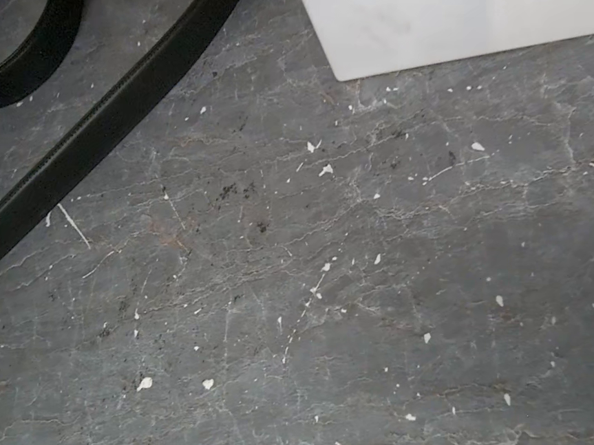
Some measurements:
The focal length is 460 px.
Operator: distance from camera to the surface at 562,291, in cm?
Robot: 25.9 centimetres.
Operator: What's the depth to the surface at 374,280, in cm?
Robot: 31.0 centimetres.
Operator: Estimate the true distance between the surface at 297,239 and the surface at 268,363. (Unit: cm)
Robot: 8.6 centimetres.
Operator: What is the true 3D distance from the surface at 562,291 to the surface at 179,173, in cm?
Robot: 30.7 centimetres.
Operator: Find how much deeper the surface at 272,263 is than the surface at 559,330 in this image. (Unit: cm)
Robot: 9.5 centimetres.
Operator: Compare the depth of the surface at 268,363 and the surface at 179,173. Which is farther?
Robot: The surface at 179,173.
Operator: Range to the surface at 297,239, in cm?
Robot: 34.6 centimetres.
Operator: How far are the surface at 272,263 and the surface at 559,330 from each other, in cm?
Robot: 20.0 centimetres.
